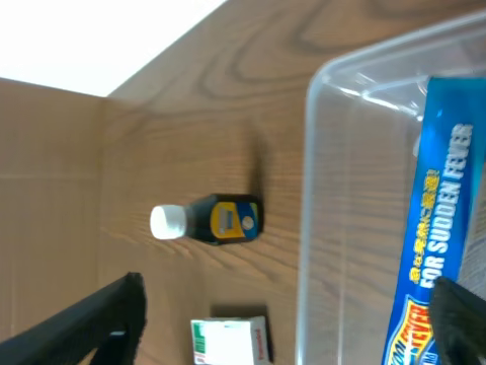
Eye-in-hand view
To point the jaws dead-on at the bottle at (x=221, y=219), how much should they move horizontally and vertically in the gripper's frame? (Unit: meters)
It's 0.065 m left and 0.096 m down in the gripper's frame.
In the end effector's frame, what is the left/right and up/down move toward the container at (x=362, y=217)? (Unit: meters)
It's 0.061 m right and 0.067 m down.
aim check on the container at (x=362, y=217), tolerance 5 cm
no
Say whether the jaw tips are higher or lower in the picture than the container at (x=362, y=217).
The jaw tips are lower in the picture.
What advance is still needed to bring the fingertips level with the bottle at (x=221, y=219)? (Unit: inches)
Approx. 8.0 in.
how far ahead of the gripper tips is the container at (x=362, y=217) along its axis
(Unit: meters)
Something like 0.159 m.
